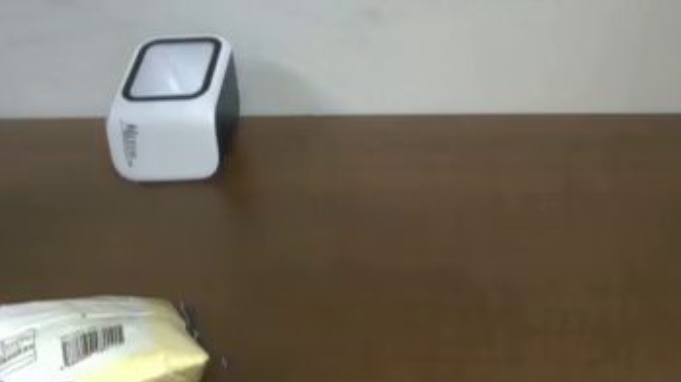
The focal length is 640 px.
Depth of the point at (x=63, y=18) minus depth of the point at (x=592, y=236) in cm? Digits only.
22
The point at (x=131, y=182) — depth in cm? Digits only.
55
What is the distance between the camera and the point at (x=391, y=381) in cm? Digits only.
32
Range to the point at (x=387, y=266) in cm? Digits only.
41
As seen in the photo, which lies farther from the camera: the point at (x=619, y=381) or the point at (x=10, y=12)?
point at (x=10, y=12)
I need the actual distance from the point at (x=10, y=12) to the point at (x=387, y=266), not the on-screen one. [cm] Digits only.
48
